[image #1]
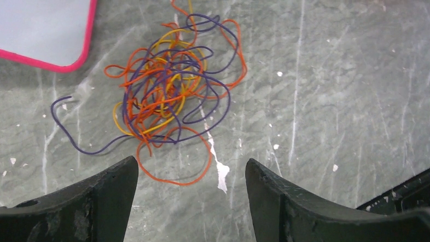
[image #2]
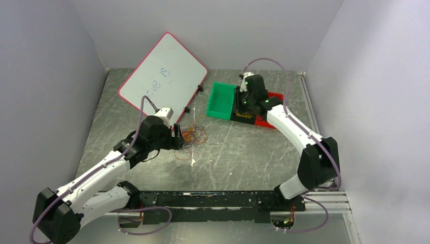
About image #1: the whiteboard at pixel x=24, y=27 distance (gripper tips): 16.5 cm.
